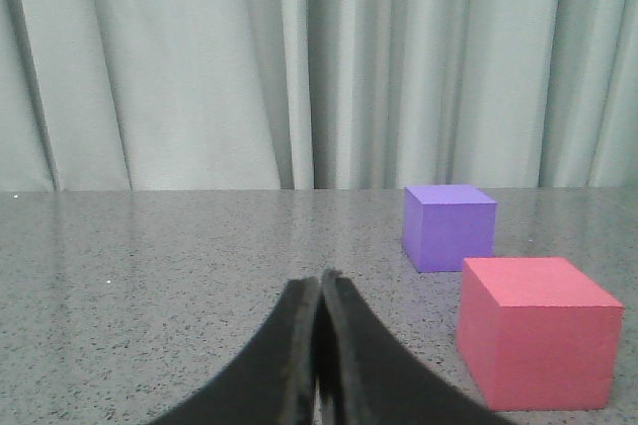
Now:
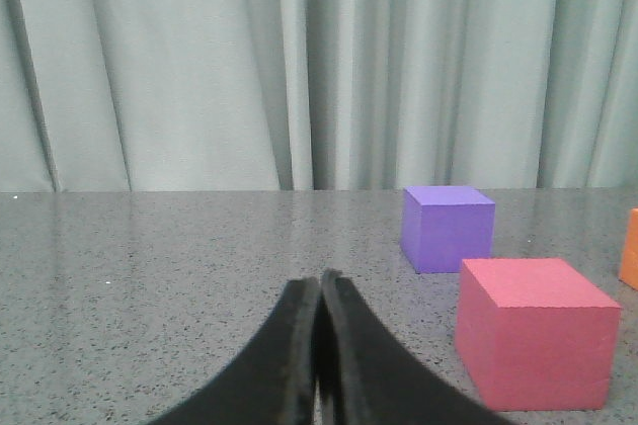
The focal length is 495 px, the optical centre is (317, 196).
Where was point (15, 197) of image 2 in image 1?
[16, 196]
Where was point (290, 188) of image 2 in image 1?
[290, 187]
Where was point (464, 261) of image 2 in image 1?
[465, 260]
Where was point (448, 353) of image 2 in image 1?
[449, 353]
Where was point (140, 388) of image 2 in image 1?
[141, 387]
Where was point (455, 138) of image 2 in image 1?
[456, 137]
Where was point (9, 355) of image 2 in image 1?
[10, 354]
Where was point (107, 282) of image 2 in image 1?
[108, 281]
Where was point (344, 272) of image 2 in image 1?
[345, 272]
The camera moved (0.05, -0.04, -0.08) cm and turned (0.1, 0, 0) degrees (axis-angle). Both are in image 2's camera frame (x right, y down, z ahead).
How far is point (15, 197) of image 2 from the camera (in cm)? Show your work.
Match in image 1: (16, 196)
Lens distortion: small
Corrected for the turn = (16, 196) rotated by (-0.1, 0, 0) degrees = (16, 197)
Disparity in x = 16 - 15 = 1 px, too small to triangulate
Estimated depth ≈ 62.9 cm
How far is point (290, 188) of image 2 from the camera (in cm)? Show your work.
Match in image 1: (290, 187)
Lens distortion: small
Corrected for the turn = (290, 187) rotated by (-0.1, 0, 0) degrees = (290, 188)
Disparity in x = 290 - 290 = 0 px, too small to triangulate
Estimated depth ≈ 68.1 cm
